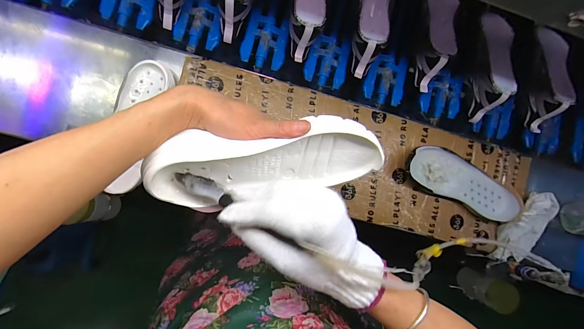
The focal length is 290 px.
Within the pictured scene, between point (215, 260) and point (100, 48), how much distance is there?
42.7 cm

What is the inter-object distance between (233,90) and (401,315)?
1.503 ft

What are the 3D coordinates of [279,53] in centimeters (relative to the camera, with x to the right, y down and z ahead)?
(-2.5, -23.1, 60.6)

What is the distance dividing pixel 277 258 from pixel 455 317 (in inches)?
7.55

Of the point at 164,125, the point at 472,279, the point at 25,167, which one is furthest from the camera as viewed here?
the point at 472,279

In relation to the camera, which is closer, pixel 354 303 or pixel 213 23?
pixel 354 303

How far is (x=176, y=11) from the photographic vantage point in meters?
0.54

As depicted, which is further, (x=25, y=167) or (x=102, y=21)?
(x=102, y=21)

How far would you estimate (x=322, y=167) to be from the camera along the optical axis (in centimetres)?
35.9

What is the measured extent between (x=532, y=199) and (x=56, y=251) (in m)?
1.38

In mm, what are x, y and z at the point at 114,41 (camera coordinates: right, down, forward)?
(-321, -222, 526)

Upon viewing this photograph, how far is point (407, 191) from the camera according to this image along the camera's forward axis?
0.61 metres

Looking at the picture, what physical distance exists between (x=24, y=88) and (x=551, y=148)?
3.557 ft

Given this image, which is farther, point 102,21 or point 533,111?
point 533,111

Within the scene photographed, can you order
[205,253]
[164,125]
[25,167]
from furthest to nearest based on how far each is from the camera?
[205,253] > [164,125] > [25,167]

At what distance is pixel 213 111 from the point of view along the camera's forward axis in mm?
269

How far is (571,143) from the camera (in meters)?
0.69

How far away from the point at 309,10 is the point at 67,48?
0.43 m

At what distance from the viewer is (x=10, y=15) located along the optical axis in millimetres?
493

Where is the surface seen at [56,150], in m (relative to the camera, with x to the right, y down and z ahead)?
(-0.173, -0.010, 0.214)

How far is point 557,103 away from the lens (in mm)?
573

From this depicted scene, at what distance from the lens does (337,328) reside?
32.3 centimetres

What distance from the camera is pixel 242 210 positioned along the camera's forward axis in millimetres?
250
